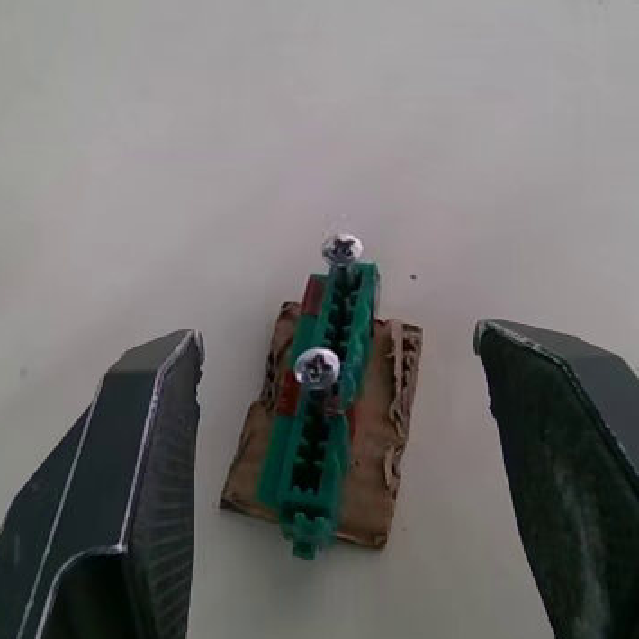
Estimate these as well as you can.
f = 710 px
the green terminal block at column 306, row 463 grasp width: 0.5 inches
